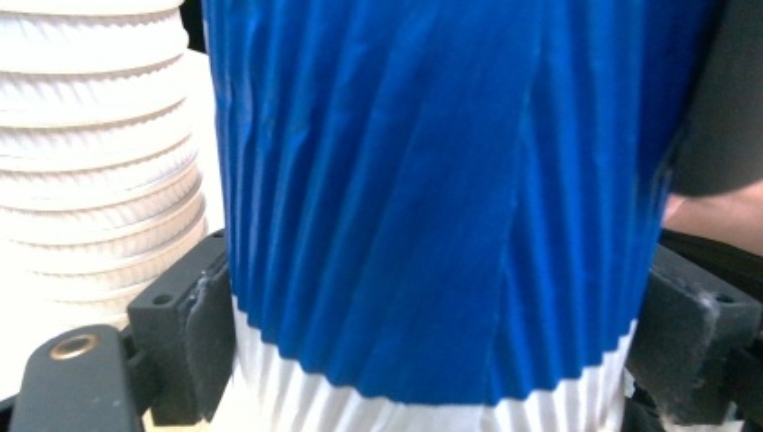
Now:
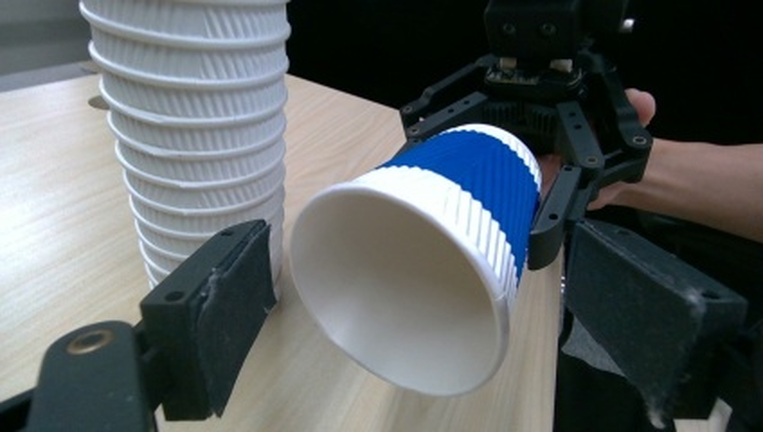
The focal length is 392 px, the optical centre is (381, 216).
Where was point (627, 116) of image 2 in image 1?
moved
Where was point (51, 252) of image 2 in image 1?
out of view
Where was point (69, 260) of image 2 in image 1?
out of view
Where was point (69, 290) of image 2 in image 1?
out of view
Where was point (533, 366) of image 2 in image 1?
hidden
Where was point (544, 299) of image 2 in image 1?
hidden
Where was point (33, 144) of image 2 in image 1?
out of view
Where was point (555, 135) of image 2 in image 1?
hidden
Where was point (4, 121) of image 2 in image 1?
out of view
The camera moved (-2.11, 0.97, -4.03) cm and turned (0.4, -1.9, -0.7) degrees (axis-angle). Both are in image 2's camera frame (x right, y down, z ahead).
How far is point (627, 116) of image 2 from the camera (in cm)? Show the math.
Same point in image 1: it moved, so can't triangulate
Depth ~ 16.6 cm
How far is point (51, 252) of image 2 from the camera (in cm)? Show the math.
Same point in image 1: out of view, so can't triangulate
Depth ~ 26.0 cm
